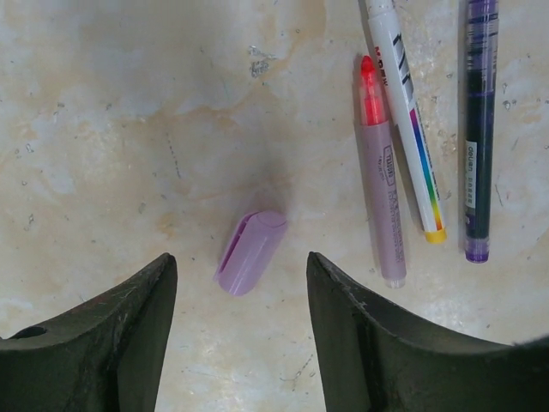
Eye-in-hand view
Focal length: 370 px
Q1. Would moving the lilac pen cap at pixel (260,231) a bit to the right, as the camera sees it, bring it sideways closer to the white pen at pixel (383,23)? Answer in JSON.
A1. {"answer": "yes"}

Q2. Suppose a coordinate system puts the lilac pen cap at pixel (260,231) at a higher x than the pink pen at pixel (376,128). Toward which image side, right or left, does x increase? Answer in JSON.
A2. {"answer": "left"}

